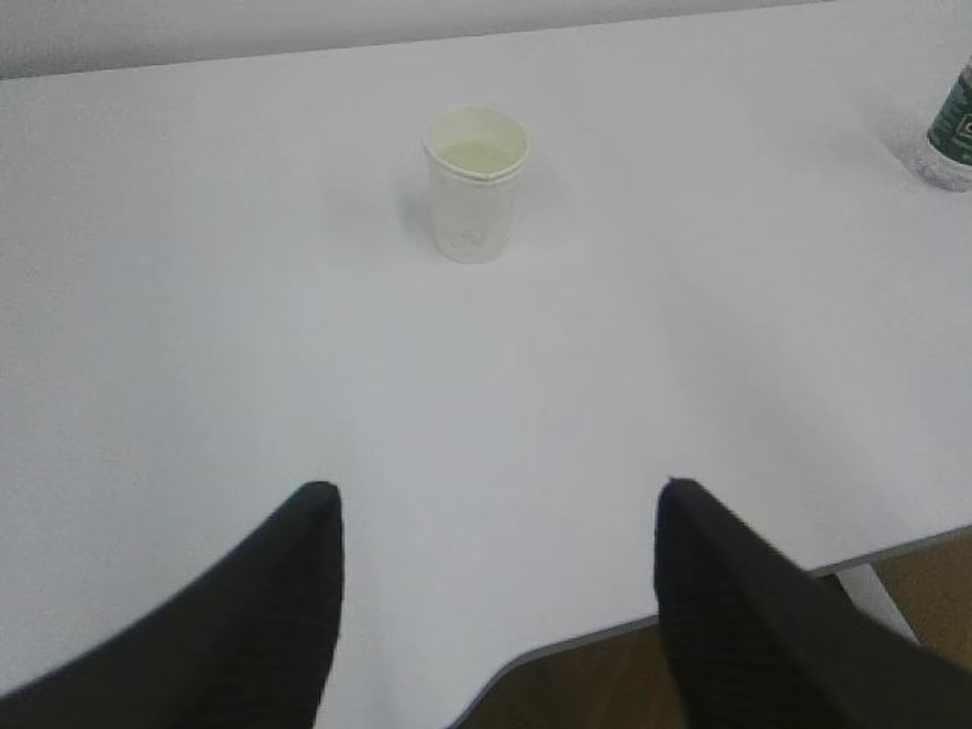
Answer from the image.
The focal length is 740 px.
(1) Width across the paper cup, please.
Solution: Roughly 57 mm.
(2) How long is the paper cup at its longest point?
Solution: Best guess, 105 mm.
